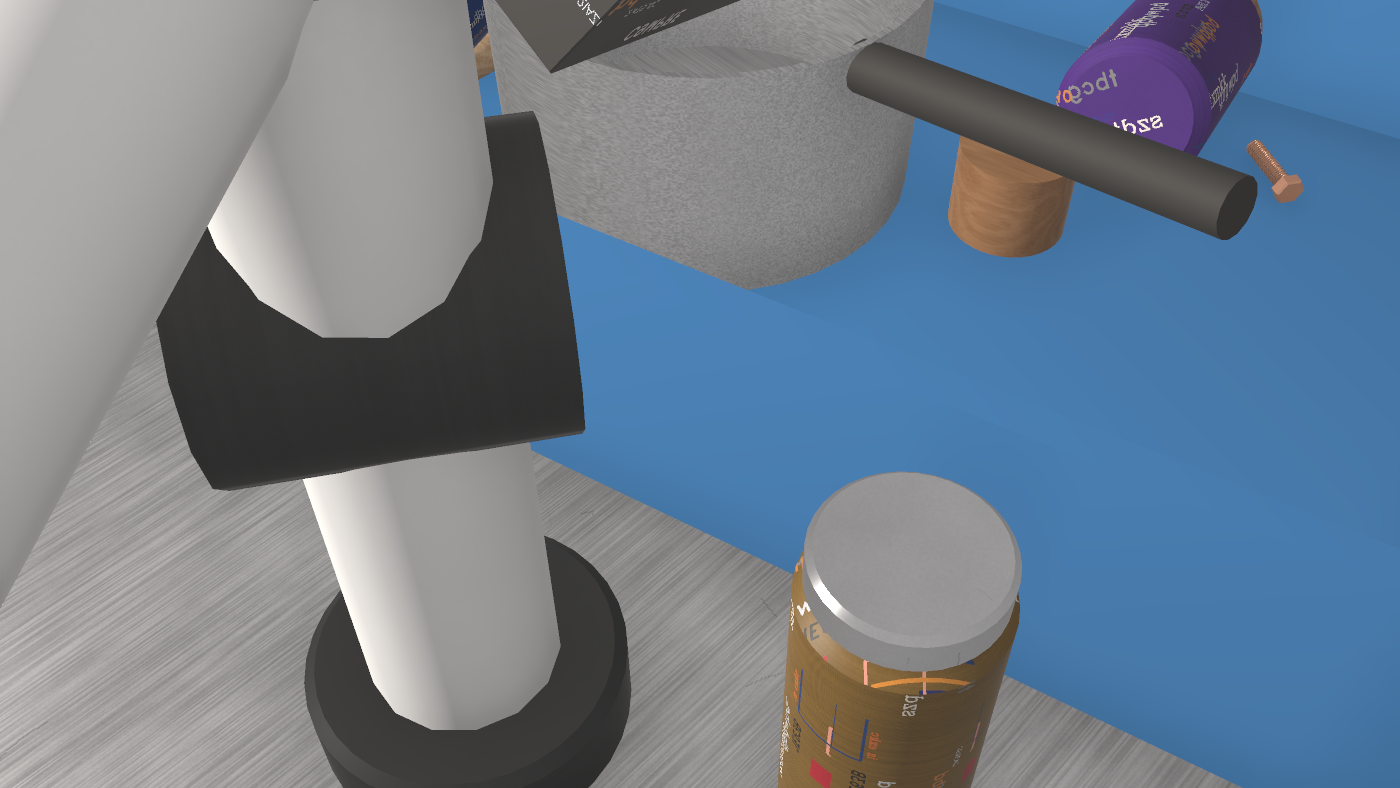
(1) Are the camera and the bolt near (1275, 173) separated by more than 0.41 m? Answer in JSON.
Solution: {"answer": true}
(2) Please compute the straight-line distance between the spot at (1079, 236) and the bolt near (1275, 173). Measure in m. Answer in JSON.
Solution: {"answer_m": 0.105}
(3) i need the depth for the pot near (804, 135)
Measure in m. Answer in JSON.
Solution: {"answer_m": 0.557}
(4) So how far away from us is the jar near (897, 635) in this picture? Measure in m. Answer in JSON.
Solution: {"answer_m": 0.336}
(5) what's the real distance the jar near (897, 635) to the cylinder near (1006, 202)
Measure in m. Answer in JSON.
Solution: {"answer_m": 0.317}
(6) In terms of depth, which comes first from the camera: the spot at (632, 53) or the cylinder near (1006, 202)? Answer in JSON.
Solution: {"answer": "cylinder near (1006, 202)"}
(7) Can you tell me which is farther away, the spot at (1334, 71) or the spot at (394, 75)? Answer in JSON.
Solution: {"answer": "spot at (1334, 71)"}
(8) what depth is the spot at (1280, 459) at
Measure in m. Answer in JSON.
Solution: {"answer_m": 0.544}
